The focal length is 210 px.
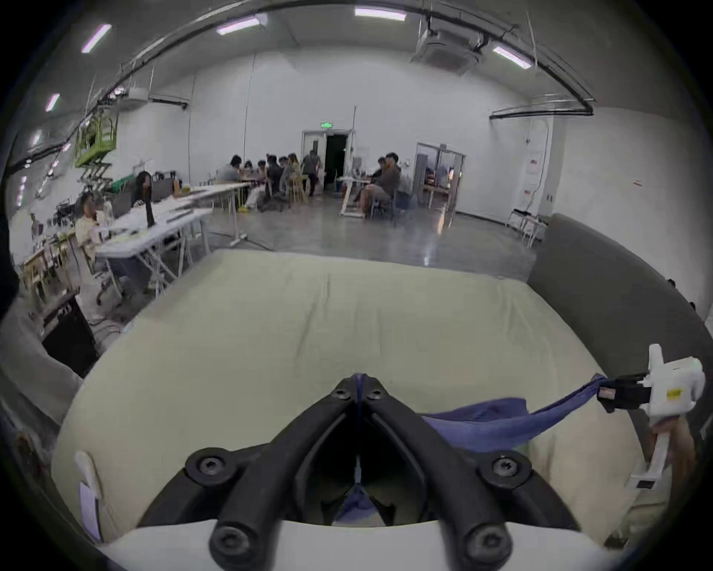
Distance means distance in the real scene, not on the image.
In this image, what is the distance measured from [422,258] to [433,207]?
4.79 meters

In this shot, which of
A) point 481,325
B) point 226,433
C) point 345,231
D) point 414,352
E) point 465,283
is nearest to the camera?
point 226,433

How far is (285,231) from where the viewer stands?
294.4 centimetres

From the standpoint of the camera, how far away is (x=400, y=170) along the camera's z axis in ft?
11.50

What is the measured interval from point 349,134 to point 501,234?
530.3 centimetres

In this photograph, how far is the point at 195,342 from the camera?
50.4 cm

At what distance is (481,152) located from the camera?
17.358 ft

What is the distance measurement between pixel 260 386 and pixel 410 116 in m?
7.18

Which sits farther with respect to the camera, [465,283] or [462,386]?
[465,283]

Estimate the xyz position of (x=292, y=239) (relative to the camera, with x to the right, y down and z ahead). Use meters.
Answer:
(-0.855, -0.616, 2.674)

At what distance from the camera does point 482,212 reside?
20.920 feet

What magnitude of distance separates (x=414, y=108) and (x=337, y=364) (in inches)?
282.98

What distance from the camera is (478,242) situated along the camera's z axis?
3.86 meters

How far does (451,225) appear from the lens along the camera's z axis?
4.75 metres

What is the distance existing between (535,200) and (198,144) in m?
11.59

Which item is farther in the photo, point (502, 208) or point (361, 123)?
point (502, 208)

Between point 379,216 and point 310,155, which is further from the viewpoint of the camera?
point 310,155

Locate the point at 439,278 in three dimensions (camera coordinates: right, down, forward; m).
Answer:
(0.414, -0.036, 1.012)

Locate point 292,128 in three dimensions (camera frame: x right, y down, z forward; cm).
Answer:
(-193.5, -474.5, 503.5)

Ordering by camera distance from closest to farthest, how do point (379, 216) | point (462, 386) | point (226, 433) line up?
point (226, 433), point (462, 386), point (379, 216)

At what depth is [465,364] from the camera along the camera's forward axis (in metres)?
0.55

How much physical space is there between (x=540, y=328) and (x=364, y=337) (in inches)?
31.96

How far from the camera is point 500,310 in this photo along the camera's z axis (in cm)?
81.2
